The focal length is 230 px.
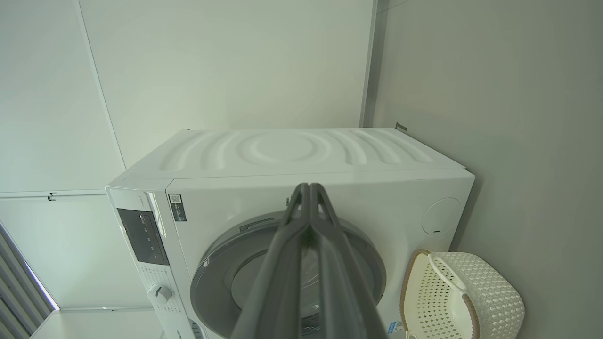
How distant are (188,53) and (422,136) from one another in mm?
946

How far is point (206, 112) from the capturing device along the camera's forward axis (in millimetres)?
1007

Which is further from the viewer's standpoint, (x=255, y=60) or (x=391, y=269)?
(x=255, y=60)

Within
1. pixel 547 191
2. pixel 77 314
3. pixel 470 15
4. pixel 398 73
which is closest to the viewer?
pixel 547 191

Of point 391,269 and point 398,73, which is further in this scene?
point 398,73

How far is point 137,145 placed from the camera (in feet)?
3.368

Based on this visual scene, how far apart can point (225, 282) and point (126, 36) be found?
100.1 centimetres

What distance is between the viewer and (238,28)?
89.1 cm

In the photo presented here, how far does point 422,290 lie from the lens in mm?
617

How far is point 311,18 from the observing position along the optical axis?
906 mm

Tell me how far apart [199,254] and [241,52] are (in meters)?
0.811

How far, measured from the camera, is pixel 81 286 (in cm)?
127.2

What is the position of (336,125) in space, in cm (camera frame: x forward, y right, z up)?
(109.8, 16.6, 29.6)

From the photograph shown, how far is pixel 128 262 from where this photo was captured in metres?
1.237

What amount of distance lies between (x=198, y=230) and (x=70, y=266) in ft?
4.303

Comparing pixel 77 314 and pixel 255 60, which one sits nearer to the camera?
pixel 255 60

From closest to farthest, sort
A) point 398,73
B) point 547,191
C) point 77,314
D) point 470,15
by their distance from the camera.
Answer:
point 547,191 < point 470,15 < point 398,73 < point 77,314

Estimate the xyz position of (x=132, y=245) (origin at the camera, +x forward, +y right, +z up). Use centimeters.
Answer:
(52.2, -39.4, -13.7)

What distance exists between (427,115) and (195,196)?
0.723m

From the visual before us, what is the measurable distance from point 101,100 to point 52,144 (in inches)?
12.60

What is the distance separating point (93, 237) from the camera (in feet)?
3.796

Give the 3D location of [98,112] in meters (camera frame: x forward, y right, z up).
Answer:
(0.942, -0.868, 0.316)

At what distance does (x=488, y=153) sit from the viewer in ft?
1.688
